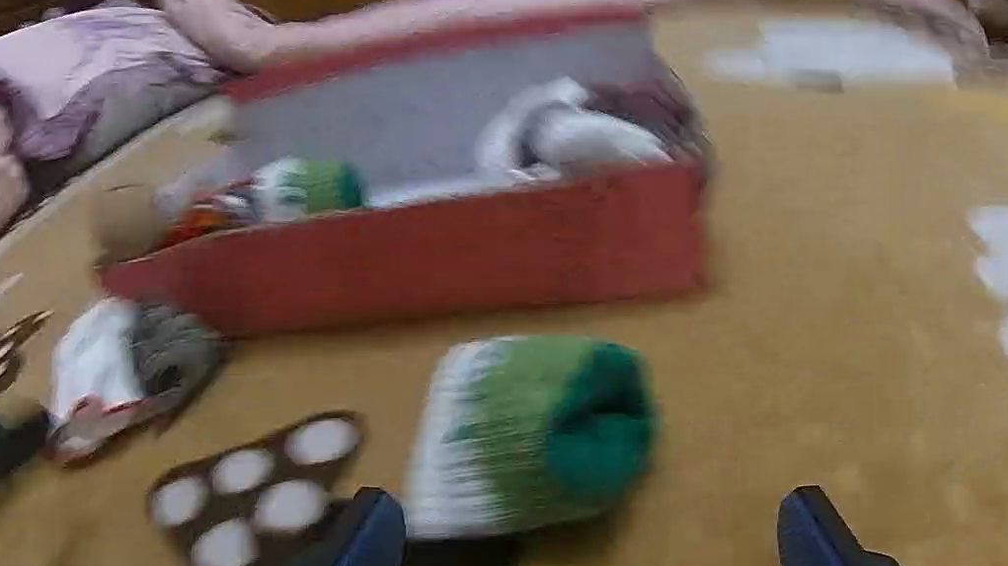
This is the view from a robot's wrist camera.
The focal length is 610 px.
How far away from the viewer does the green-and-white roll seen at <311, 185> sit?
25.8 cm
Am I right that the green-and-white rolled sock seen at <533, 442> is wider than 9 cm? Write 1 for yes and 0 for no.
0
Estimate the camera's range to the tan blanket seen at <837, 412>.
14.7 cm
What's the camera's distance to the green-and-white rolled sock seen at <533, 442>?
11.9 cm
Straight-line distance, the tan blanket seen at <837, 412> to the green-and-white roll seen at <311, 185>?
24.2 cm
